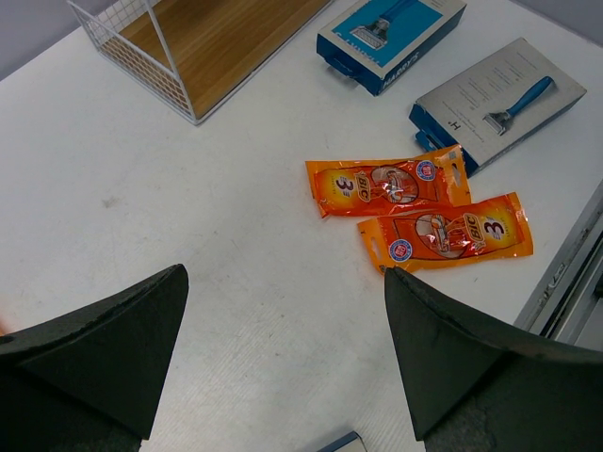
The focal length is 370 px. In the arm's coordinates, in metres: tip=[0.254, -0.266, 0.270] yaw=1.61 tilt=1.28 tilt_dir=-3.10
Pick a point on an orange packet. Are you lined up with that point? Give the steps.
Orange packet: pixel (359, 187)
Going straight down, the gripper lands at: (294, 341)
Gap right in the picture: about 0.072 m
Gap up in the picture: about 0.169 m
Picture right, in the arm's axes = (cos(yaw), sin(yaw)) = (cos(1.61), sin(1.61)) = (-0.039, 0.999)
Picture up, in the arm's axes = (-sin(yaw), cos(yaw)) = (-0.999, -0.039)
Move = gap right * picture right + gap up * picture up = 0.072 * (-0.039, 0.999) + 0.169 * (-0.999, -0.039) = (-0.172, 0.065) m
Goal = tip + move = (0.254, -0.266) + (-0.172, 0.065) = (0.082, -0.201) m
Length of the move = sqrt((-0.172)^2 + 0.065^2) = 0.184 m
Lined up (within 0.02 m)? 0.184 >= 0.02, so no
